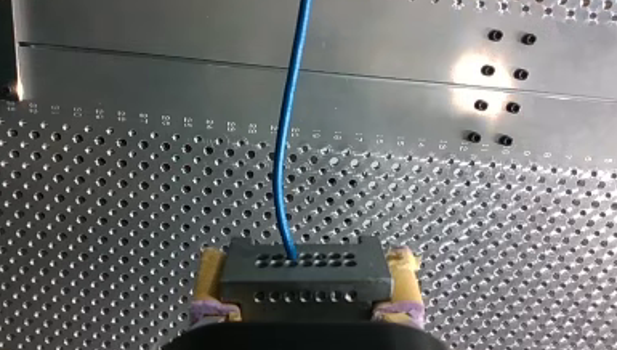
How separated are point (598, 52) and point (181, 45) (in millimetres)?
378

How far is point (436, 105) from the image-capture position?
45.9cm

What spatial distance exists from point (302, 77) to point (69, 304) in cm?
34.1

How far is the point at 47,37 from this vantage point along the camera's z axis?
0.43 metres

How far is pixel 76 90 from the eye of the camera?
1.471 feet

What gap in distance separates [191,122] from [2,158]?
18.7 cm

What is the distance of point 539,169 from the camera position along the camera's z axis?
1.571 feet

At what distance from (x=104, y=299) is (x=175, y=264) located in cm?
8.8

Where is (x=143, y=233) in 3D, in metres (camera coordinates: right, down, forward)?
(-0.168, 0.060, 0.487)

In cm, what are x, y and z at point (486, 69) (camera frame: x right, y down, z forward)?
(16.3, -9.6, 45.1)

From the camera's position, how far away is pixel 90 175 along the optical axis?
0.47 metres

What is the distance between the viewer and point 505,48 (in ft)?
1.47

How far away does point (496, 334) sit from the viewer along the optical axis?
529mm

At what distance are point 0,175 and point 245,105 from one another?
25.0 cm

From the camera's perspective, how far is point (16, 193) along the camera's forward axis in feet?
1.56

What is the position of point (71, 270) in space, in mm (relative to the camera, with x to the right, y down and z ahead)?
(-246, 99, 496)

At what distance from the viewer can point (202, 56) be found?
44.2 cm

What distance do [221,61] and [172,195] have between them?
139 millimetres

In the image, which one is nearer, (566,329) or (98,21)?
(98,21)

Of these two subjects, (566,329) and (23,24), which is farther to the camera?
(566,329)
